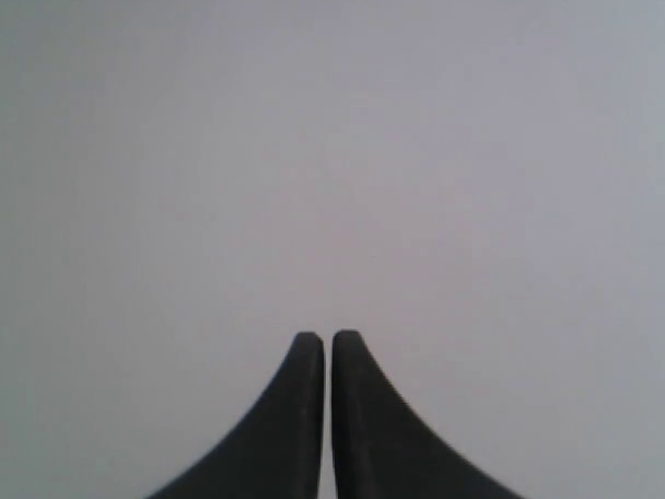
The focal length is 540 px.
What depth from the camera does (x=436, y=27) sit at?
41.3 cm

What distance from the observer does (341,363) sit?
10.1 cm

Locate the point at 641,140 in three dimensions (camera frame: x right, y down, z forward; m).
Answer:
(0.229, -0.081, 0.402)

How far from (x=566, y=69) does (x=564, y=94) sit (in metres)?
0.019

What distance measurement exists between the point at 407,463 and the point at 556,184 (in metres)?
0.377

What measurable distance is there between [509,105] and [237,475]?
1.298 ft

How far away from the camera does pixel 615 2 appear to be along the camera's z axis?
0.406 meters

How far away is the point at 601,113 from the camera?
1.326ft

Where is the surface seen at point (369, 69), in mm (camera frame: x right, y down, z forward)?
(29, -140, 415)

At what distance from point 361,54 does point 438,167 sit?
0.107 metres

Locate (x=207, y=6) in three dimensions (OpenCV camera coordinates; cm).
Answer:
(-9.9, -19.3, 42.3)

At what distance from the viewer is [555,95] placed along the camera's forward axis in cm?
40.6

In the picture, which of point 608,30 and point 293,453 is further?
point 608,30

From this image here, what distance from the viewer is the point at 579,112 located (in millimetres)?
405

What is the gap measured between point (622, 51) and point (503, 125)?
0.104 meters

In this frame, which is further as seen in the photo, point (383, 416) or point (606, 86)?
point (606, 86)

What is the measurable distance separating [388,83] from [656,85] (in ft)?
0.653

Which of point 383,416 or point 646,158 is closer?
point 383,416

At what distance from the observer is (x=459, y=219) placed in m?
0.407

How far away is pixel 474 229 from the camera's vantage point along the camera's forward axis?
406 millimetres

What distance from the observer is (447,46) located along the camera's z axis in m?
0.412
